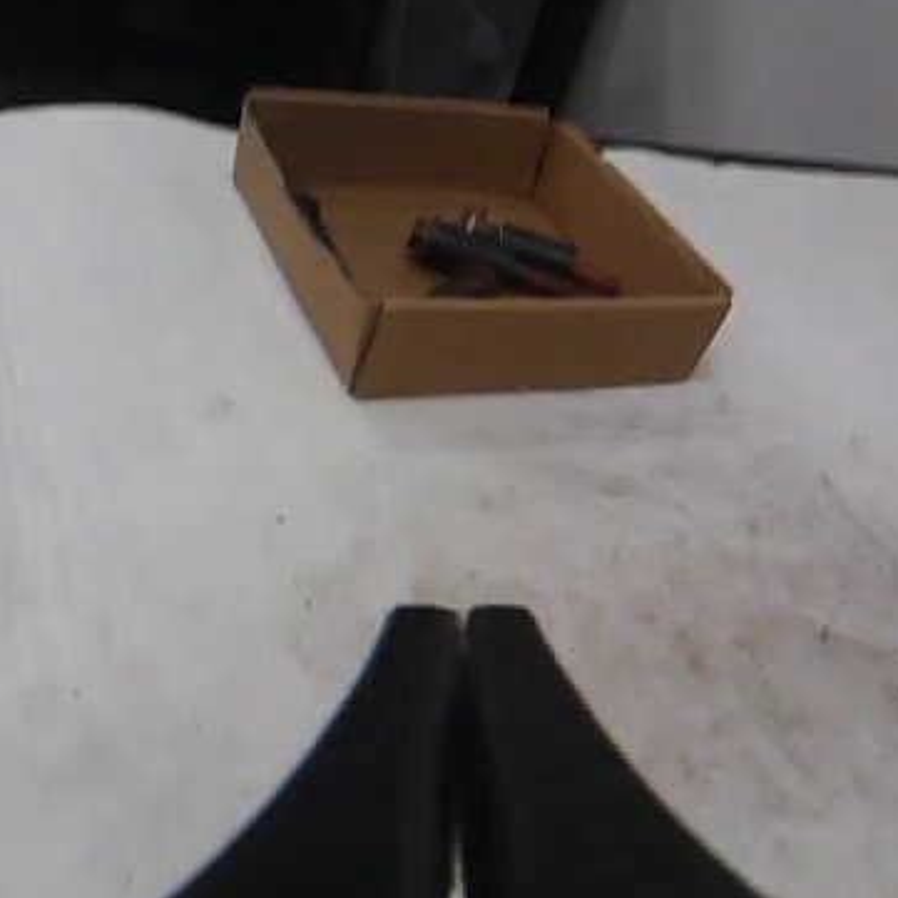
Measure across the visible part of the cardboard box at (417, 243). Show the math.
Actual size ~ 17.1 cm
Endpoints: (269, 243), (685, 243)
Size in the image = 685 - 269 = 416 px
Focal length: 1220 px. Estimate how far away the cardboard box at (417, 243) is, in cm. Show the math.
Distance = focal length * actual size / size in the image = 1220 * 17.1 / 416 = 50.1 cm
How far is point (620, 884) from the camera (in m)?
0.07
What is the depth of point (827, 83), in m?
1.18
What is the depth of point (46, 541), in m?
0.33
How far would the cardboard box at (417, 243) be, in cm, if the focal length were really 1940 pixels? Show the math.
Distance = focal length * actual size / size in the image = 1940 * 17.1 / 416 = 79.7 cm
